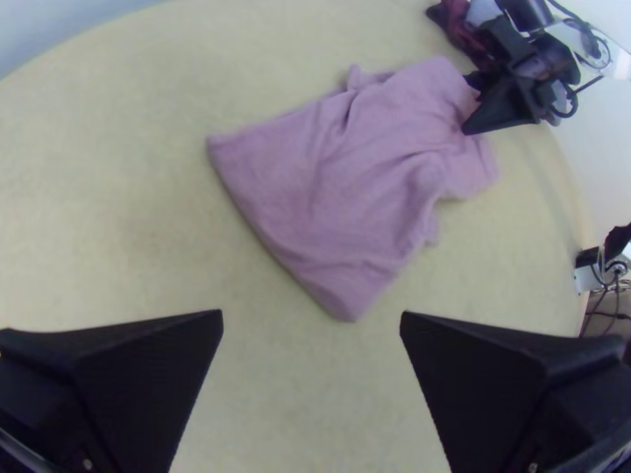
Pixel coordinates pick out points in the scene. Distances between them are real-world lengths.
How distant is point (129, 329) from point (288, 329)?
0.156 m

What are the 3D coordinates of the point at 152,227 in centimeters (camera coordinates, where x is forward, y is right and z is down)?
(18.9, -11.3, -0.7)

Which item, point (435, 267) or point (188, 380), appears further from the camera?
point (435, 267)

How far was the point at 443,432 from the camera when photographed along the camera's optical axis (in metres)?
0.072

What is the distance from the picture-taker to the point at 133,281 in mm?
175

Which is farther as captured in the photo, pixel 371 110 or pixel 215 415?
pixel 371 110

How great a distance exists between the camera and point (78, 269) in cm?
16.0

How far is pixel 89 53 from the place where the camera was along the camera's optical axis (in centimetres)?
19.3

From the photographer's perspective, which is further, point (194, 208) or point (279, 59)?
point (279, 59)

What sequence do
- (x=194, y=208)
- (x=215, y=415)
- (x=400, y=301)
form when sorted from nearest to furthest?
(x=215, y=415)
(x=194, y=208)
(x=400, y=301)

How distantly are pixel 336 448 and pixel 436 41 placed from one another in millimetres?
581

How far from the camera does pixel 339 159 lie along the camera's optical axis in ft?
0.813

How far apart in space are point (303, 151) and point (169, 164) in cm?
10.5

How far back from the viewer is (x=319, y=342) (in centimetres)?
21.3

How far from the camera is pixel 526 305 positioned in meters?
0.325

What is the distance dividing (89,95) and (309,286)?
0.252 m

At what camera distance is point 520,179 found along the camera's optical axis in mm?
392

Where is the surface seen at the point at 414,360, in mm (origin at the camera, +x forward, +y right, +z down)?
(97, 35, 44)

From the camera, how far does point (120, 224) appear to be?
0.180 meters

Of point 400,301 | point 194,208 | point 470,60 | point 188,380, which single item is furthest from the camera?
point 470,60

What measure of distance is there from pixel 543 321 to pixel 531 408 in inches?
16.81

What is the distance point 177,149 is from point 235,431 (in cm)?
21.2

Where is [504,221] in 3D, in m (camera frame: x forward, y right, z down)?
(0.342, 0.248, -0.021)
